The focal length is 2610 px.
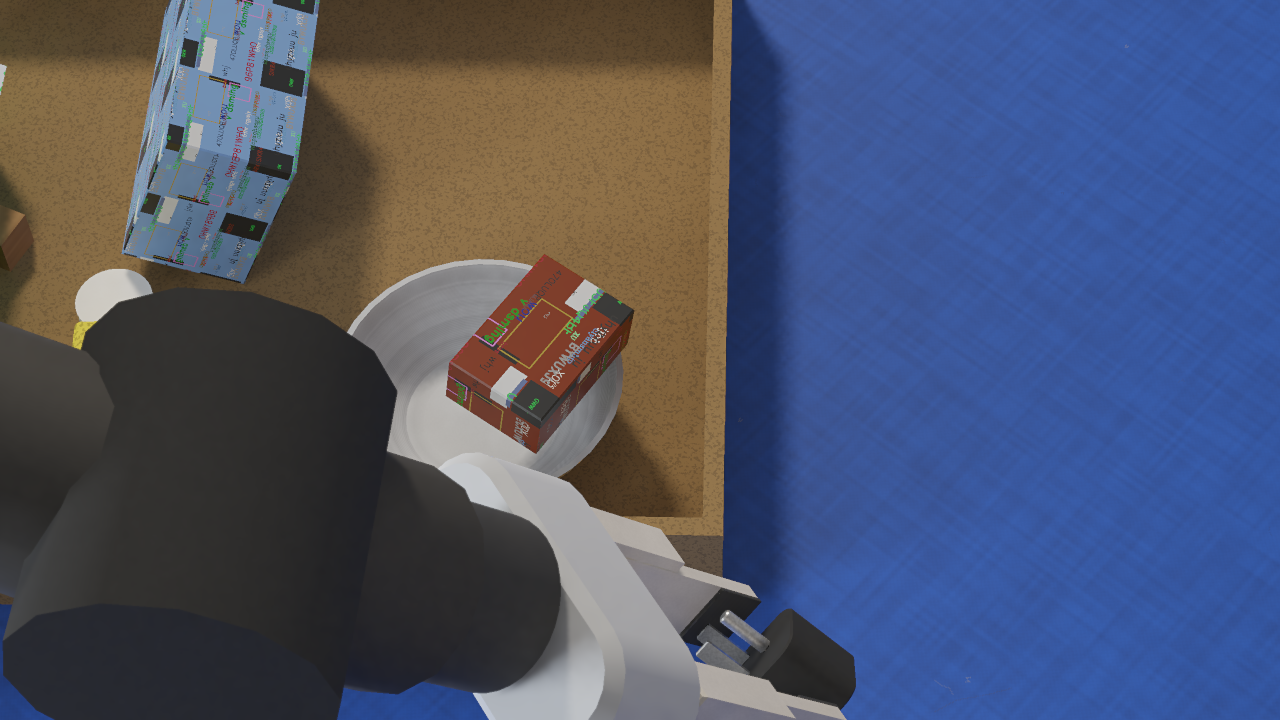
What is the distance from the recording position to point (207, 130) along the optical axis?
1.242 meters

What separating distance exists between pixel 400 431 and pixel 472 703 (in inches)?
5.81

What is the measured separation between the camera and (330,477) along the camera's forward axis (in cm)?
63.7

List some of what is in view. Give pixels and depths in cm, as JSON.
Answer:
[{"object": "charger", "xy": [784, 657], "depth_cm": 82.5}]

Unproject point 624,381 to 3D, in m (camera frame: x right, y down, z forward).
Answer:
(-0.008, 0.011, 1.286)

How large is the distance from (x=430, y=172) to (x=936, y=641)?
371 mm

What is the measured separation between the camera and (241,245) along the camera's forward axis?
129.6 cm

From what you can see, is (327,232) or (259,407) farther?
(327,232)

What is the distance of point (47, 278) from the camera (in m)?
1.329

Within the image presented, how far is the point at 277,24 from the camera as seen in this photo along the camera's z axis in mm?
1292

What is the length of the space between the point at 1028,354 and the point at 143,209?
0.441 metres

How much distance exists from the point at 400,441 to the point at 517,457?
5.7 centimetres

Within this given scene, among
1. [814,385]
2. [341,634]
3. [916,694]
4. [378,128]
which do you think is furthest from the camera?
[378,128]

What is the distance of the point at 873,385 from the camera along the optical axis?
1.286 metres

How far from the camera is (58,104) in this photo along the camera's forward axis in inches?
54.90

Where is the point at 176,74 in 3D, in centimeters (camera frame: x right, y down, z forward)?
(-22.3, -13.8, 125.8)

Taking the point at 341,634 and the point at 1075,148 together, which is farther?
the point at 1075,148

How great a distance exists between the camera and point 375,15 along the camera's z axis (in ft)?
4.677
